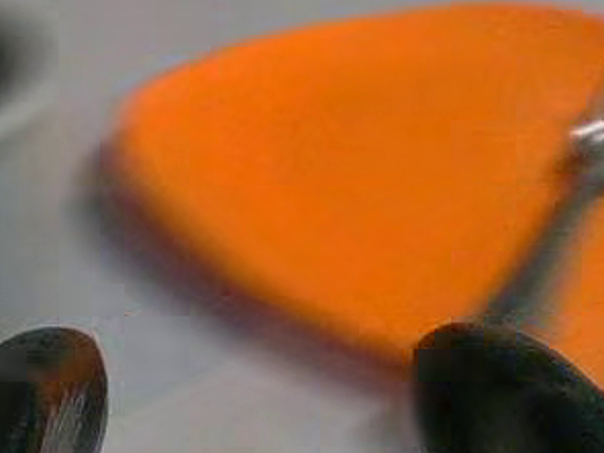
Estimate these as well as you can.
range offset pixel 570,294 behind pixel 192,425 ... 39 millimeters
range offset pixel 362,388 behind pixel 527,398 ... 91 millimeters
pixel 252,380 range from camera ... 172 millimeters
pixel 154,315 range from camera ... 187 millimeters
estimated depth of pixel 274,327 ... 185 millimeters
